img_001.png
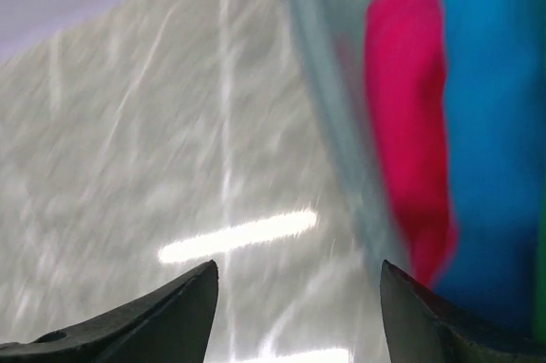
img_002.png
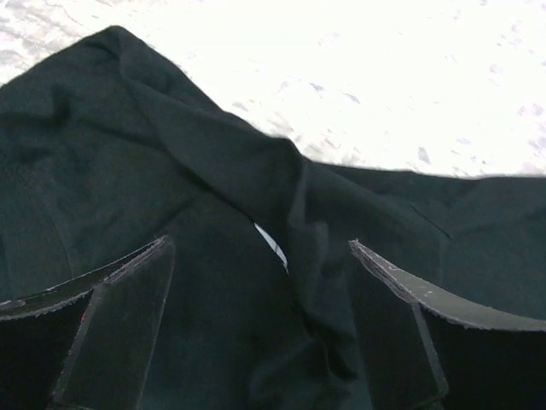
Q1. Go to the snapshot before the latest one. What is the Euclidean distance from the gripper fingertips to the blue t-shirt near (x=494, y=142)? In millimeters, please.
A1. 84 mm

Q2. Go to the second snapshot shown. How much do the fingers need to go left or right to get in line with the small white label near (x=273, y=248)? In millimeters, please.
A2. 7 mm right

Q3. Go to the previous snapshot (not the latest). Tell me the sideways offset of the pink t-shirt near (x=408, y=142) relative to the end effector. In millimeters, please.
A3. 46 mm right

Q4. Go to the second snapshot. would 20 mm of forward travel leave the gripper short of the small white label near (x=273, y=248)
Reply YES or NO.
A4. YES

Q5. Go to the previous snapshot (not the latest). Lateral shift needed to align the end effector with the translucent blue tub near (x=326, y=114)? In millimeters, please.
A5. 14 mm right

